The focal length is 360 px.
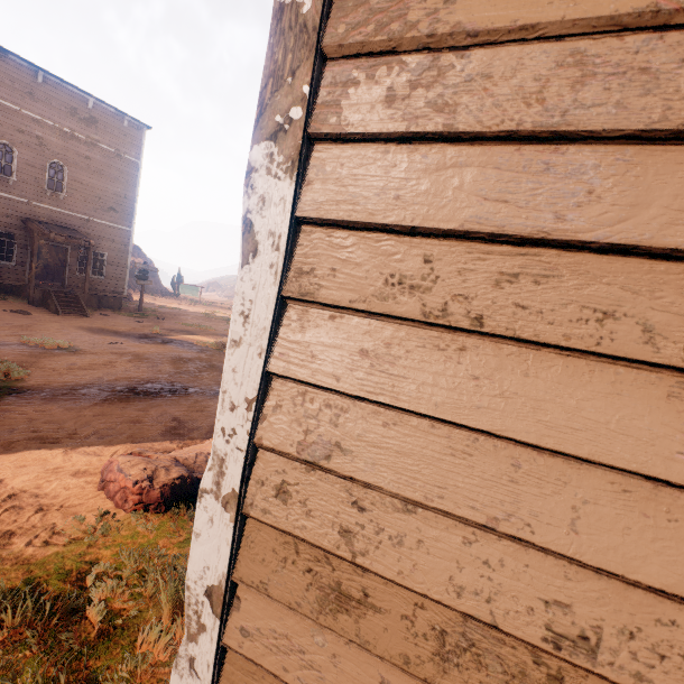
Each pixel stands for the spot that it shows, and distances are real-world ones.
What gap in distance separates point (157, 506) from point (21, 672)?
1805 mm

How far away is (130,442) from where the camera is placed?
19.0 feet

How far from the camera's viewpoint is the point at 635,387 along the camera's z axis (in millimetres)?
701

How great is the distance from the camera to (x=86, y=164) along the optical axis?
19554 mm

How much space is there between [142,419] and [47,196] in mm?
18462

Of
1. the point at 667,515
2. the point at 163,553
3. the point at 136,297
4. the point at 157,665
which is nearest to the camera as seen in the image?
the point at 667,515

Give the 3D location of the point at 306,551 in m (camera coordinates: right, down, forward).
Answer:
(-0.10, 0.58, 0.99)

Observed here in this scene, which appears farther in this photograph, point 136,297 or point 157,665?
point 136,297

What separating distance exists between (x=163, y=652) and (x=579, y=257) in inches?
140

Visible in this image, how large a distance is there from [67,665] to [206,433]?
4.31 metres

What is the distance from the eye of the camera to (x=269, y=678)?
1.05 meters

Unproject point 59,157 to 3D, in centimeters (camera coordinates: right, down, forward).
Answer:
(-1434, -938, 1854)

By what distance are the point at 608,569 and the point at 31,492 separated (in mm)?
5499

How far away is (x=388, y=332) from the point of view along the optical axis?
2.92 ft

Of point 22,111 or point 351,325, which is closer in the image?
point 351,325

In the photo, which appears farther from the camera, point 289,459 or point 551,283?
point 289,459

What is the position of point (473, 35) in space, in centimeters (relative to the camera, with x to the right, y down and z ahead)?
(29, -68, 80)

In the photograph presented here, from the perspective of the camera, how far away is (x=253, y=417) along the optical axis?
1.02 m

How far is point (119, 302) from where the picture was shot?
73.4 ft

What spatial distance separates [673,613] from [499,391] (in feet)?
1.71

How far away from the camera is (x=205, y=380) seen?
33.8 ft

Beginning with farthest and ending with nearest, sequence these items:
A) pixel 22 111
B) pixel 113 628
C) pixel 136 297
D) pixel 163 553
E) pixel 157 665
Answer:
pixel 136 297, pixel 22 111, pixel 163 553, pixel 113 628, pixel 157 665

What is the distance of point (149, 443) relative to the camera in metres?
5.86
